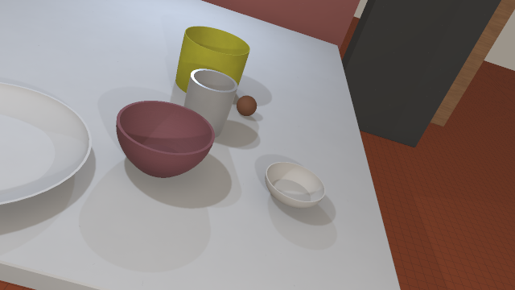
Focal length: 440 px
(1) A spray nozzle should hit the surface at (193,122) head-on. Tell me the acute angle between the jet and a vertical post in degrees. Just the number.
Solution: 78
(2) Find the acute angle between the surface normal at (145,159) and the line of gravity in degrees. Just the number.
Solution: 75
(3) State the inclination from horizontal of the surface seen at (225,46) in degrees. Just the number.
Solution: 89
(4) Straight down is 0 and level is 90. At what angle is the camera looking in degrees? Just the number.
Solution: 60
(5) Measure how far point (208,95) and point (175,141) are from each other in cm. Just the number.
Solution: 9.0
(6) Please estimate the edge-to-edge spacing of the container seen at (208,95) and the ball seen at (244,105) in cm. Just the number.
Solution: 5.8
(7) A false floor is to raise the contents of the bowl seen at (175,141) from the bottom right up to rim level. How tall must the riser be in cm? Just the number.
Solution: 5.9
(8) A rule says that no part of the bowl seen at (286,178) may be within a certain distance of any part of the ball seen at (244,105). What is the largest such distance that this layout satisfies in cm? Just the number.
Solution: 17.3
